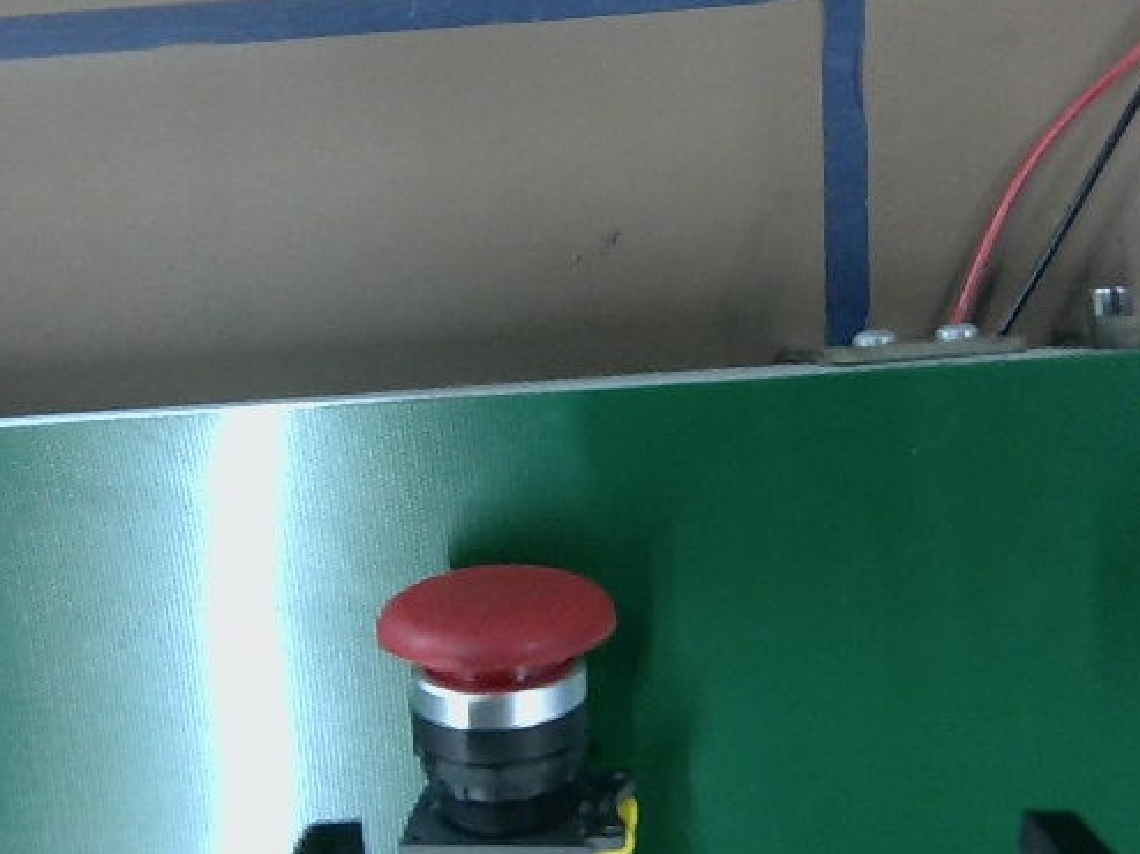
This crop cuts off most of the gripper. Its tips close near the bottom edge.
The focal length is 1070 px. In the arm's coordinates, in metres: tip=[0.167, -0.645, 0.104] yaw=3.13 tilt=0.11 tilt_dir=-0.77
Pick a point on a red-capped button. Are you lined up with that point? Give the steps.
Red-capped button: pixel (481, 626)
Where the gripper would land: (687, 757)
Offset right in the image ≈ -0.031 m
Offset up in the image ≈ 0.031 m
Image right, in the arm's axes = (cos(yaw), sin(yaw)) = (cos(3.13), sin(3.13)) = (-1.000, 0.012)
Image up, in the arm's axes = (-sin(yaw), cos(yaw)) = (-0.012, -1.000)
Move = offset right * image right + offset up * image up = -0.031 * (-1.000, 0.012) + 0.031 * (-0.012, -1.000) = (0.031, -0.031) m
Goal = tip + move = (0.167, -0.645) + (0.031, -0.031) = (0.198, -0.676) m
Distance to move = sqrt(0.031^2 + (-0.031)^2) = 0.044 m
Lined up (within 0.02 m)? 0.044 >= 0.02, so no
